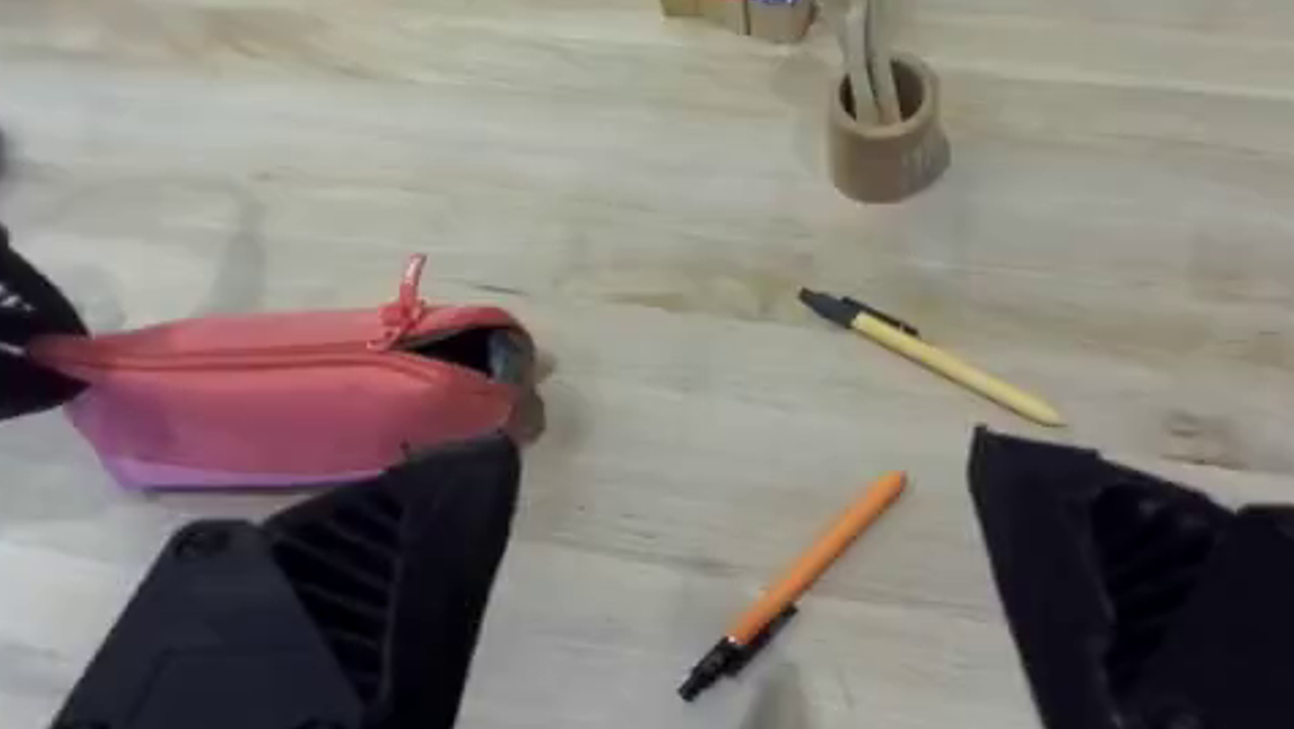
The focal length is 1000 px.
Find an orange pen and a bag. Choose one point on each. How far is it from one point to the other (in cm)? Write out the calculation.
Orange pen: at (795, 583), depth ≈ 45.6 cm
Bag: at (292, 395), depth ≈ 44.4 cm
Gap in the image plane ≈ 24.1 cm
Depth gap = 45.6 − 44.4 = 1.2 cm
Distance = √(gap in the image plane² + depth gap²) = √(24.1² + 1.2²) = 24.1 cm
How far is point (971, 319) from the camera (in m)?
0.514
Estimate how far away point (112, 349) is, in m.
0.457
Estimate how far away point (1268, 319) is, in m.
0.499
